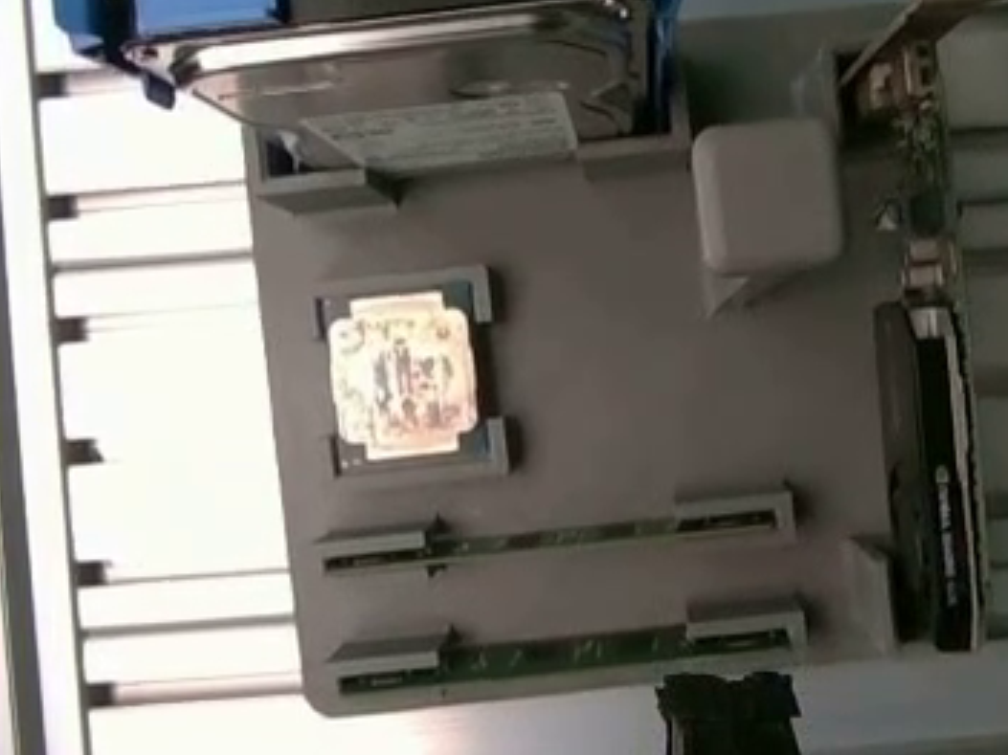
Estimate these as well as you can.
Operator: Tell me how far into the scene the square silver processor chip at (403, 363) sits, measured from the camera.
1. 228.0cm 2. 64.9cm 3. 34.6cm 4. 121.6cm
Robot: 3.
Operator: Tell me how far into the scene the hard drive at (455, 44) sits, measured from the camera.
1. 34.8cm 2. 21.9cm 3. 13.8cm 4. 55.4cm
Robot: 2.
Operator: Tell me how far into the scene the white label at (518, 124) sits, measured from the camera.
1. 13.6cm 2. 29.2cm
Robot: 2.
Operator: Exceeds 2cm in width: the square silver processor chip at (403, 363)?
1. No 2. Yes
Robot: 2.
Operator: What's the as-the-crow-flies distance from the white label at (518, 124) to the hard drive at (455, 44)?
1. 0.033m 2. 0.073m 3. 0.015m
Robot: 2.
